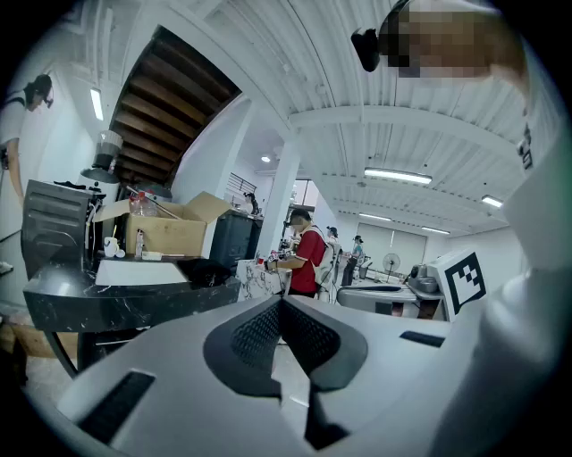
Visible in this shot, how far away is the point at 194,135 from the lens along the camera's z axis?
1.53 m

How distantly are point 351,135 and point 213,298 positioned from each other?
2.57 m

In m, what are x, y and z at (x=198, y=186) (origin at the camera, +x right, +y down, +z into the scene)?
(-1.044, -0.509, 1.453)

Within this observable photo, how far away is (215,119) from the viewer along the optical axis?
1640 millimetres

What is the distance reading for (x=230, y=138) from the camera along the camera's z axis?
4.276ft

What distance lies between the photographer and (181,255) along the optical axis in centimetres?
86.5

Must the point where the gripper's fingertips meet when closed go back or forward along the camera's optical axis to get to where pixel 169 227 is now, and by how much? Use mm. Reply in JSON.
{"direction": "forward", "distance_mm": 632}

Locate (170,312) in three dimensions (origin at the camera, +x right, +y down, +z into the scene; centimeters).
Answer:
(-48.4, 36.0, 41.4)

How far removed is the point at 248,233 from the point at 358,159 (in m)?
2.45

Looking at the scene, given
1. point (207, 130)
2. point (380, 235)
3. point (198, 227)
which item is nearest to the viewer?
point (198, 227)

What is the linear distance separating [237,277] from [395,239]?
5.10m

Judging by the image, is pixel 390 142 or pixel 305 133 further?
pixel 305 133

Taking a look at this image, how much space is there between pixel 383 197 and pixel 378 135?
2.45 metres

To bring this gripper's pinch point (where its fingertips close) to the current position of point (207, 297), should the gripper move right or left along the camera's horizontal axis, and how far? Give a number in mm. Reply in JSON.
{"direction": "left", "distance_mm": 392}

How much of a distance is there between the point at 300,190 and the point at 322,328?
4.64 meters

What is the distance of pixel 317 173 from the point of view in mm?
3162

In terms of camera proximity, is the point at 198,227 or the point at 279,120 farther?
the point at 279,120

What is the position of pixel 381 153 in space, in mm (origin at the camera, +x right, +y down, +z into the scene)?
(1675, -1296, 1867)

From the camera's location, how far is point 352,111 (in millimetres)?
1214

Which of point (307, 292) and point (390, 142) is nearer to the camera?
point (307, 292)

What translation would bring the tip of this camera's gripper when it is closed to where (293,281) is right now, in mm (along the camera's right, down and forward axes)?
(77, 435, 1077)

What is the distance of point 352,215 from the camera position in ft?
14.23

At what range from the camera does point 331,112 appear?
135.0 cm

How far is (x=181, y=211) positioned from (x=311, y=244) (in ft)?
4.41

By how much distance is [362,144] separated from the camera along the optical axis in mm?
1614

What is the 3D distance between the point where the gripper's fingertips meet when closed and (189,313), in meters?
0.69

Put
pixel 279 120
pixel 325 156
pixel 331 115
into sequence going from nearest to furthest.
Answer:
pixel 331 115, pixel 279 120, pixel 325 156
